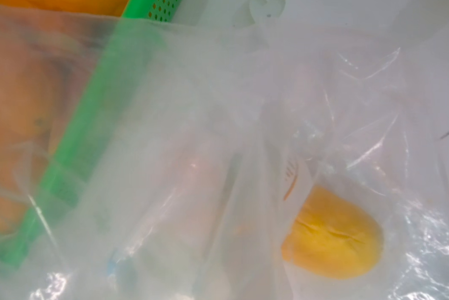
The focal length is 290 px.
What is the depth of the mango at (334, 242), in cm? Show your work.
Physical span ≈ 6.0 cm
Edges: (317, 274), (356, 205)
Span in the image = √((356 − 317)² + (274 − 205)²) = 79 px
Depth = focal length × physical span ÷ span in the image = 290 × 6.0 ÷ 79 = 22.0 cm
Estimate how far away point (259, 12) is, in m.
0.274
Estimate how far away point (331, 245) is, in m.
0.217
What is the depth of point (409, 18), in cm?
24.0
